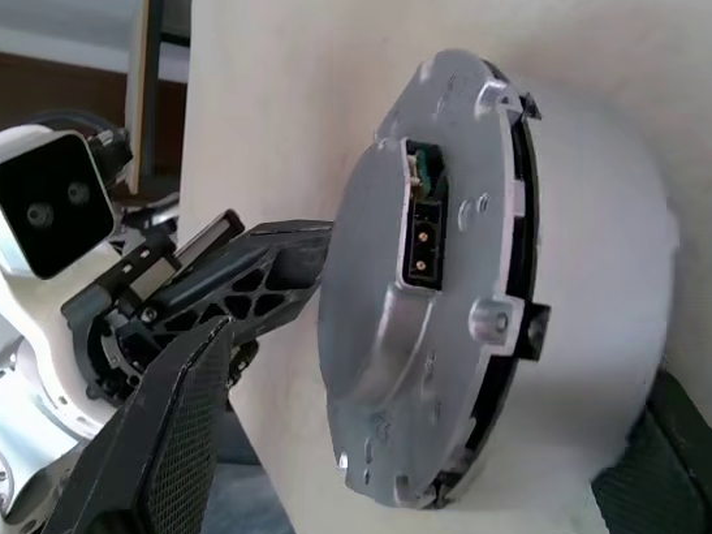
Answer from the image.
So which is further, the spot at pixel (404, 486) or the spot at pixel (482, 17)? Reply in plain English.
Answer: The farther one is the spot at pixel (482, 17).
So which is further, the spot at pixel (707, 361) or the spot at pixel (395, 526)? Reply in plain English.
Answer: The farther one is the spot at pixel (395, 526).
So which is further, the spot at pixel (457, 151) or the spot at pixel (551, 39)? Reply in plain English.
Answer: The farther one is the spot at pixel (551, 39).
